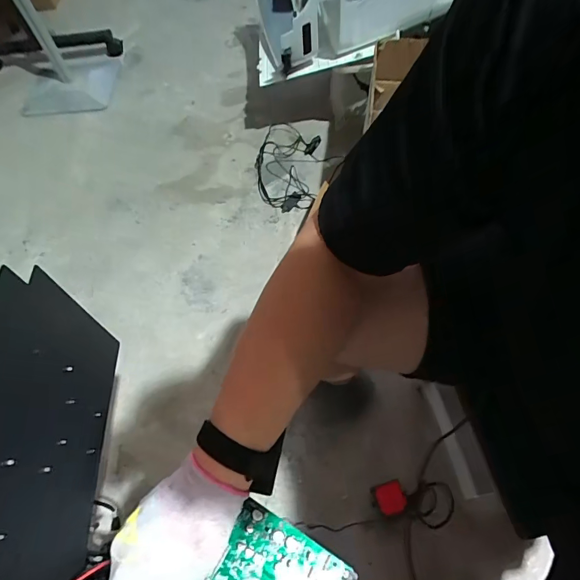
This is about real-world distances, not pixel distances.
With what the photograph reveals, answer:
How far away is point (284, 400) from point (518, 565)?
73.8cm

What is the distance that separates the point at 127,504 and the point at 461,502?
2.186ft

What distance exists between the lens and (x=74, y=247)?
108.5 centimetres

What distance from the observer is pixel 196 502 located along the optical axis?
0.326 meters

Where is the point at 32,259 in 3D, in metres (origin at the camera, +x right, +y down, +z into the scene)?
(-0.674, -0.079, 1.059)

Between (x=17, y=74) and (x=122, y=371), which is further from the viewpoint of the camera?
(x=17, y=74)

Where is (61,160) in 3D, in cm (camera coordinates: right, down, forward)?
(-72.5, -41.1, 128.3)

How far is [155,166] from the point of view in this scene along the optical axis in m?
1.246

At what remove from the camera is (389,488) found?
2.625 ft

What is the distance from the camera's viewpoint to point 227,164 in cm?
129.6

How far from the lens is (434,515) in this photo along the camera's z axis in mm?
651

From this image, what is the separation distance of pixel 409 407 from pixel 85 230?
970mm

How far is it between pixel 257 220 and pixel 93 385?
701 millimetres

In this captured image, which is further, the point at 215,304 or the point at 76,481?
the point at 215,304

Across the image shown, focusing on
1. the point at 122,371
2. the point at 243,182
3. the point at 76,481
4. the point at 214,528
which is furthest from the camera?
the point at 243,182

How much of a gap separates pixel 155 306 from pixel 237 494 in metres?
0.796

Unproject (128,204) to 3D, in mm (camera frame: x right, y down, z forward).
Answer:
(-484, -256, 1210)

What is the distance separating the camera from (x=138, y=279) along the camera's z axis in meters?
1.088

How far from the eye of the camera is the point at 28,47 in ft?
4.907

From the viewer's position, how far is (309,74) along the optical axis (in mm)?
1156

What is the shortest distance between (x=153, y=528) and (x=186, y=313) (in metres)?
0.770

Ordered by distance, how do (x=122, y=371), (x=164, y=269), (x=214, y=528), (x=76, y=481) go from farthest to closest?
(x=164, y=269)
(x=122, y=371)
(x=76, y=481)
(x=214, y=528)

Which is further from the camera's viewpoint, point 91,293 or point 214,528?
point 91,293
